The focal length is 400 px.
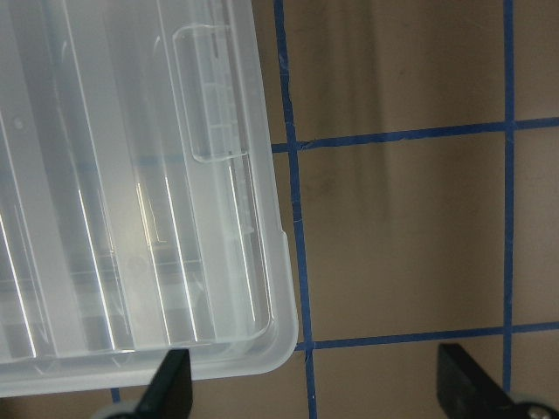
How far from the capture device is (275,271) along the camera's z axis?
291 mm

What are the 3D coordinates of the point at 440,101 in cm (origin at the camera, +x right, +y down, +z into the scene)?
(16.9, -11.4, 43.7)

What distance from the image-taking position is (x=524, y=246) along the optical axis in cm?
46.4

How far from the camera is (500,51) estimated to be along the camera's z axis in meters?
0.426

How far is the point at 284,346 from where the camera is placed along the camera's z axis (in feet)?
0.986

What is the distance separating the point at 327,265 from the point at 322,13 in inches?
10.88

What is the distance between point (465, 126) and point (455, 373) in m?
0.370

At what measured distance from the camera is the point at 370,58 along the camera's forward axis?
0.430m

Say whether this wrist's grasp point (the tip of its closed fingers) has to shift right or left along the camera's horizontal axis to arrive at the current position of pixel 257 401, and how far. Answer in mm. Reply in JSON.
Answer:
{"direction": "left", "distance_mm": 45}

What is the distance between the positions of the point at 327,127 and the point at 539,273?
11.85 inches

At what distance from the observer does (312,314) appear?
48.3cm

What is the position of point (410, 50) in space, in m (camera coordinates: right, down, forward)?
(0.133, -0.166, 0.428)

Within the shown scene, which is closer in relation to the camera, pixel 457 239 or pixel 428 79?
pixel 428 79

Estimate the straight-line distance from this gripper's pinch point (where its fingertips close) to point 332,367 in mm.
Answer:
366

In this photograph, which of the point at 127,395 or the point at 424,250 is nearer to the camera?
the point at 424,250

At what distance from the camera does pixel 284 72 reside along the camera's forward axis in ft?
1.423

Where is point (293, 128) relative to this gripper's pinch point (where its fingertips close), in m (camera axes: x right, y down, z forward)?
(-0.001, -0.146, 0.285)

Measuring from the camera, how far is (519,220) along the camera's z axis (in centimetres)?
45.8

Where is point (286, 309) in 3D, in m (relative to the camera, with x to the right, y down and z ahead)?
(0.002, 0.076, 0.297)

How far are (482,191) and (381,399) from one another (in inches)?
11.06

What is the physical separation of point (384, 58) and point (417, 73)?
3.9 cm

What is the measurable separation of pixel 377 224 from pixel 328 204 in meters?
0.061

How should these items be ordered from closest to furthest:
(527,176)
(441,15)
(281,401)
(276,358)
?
(276,358), (441,15), (527,176), (281,401)

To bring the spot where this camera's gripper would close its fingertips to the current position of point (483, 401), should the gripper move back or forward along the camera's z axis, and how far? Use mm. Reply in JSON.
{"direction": "back", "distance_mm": 47}

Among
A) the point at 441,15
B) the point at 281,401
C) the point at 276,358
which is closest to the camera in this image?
the point at 276,358

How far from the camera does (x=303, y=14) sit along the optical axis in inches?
16.66
